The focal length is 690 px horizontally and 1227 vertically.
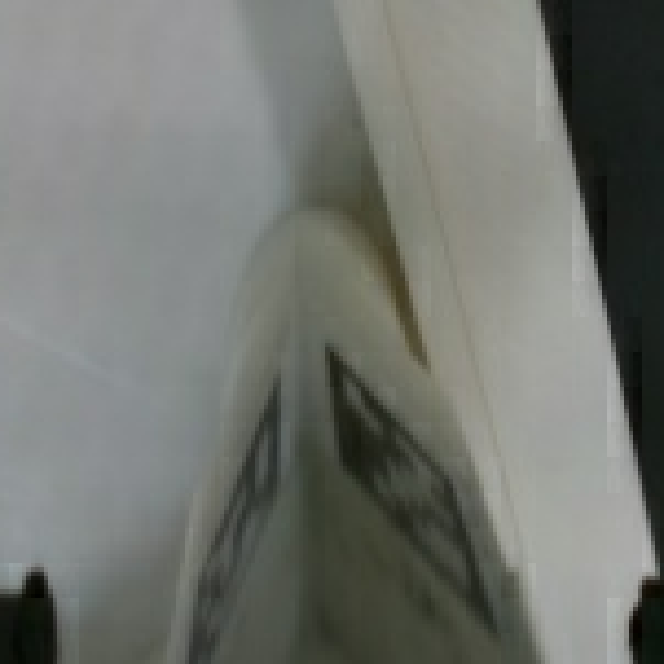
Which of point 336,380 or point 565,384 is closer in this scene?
point 336,380

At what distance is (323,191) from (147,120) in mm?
35

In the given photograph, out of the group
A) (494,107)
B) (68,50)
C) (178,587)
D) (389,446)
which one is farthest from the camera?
(178,587)

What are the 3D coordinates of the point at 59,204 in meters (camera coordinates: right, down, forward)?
(-0.053, -0.014, 0.133)

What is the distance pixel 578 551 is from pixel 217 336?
0.070m

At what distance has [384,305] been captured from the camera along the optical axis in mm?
118

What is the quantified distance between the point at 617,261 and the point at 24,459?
4.83 inches

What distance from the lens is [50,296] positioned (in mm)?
136

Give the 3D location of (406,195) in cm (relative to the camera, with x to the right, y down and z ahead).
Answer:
(1.2, -1.2, 10.9)

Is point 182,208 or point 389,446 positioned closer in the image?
point 389,446

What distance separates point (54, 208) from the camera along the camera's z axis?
133mm

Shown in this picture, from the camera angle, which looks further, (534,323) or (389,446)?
(534,323)

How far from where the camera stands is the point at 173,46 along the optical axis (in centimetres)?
12.9

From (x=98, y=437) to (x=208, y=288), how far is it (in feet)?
0.096

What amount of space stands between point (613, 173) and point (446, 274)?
0.155 ft

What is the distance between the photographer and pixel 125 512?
0.474ft

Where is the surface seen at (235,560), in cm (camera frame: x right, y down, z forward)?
(-1.1, 1.4, 7.7)

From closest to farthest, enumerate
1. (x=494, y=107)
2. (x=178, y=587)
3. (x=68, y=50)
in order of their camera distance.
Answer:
(x=494, y=107) < (x=68, y=50) < (x=178, y=587)

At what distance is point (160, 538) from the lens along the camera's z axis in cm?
14.6

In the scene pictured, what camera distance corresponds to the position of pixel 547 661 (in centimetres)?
12.5

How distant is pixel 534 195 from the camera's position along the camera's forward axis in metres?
0.110

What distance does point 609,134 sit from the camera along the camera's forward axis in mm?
137
